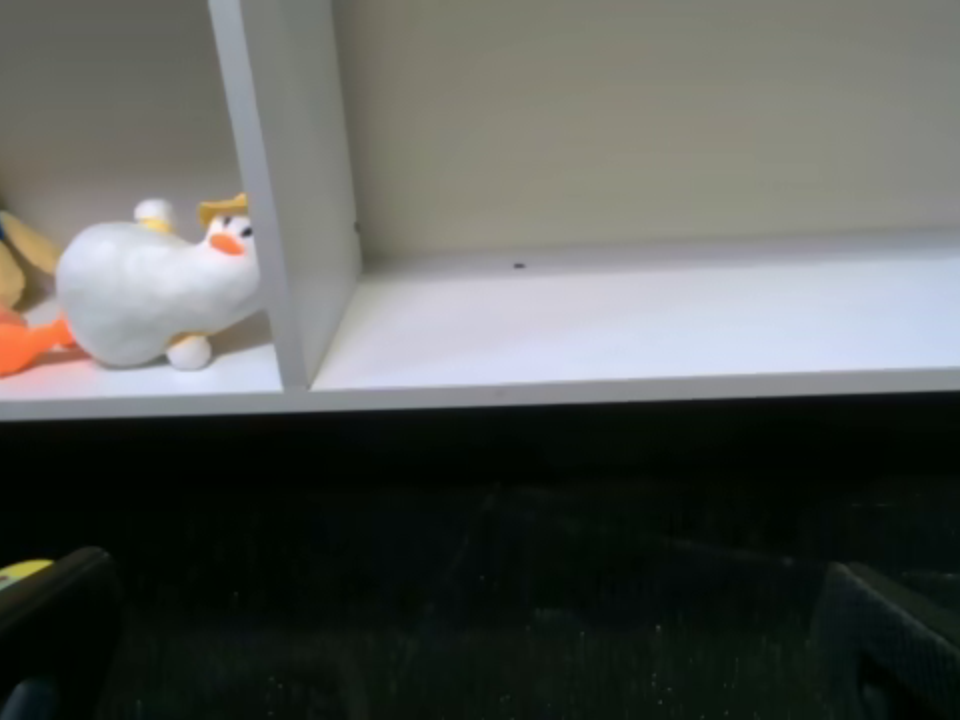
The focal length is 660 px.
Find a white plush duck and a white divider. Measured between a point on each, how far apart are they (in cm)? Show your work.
White plush duck: at (159, 291), depth: about 33.0 cm
White divider: at (273, 33), depth: about 28.5 cm
Gap in the image plane: about 12.7 cm
Depth gap = 33.0 - 28.5 = 4.5 cm
Distance = sqrt(gap in the image plane^2 + depth gap^2) = sqrt(12.7^2 + 4.5^2) = 13.5 cm
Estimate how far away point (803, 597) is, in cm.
8.6
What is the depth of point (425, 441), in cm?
41.8
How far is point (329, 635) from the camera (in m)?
0.300
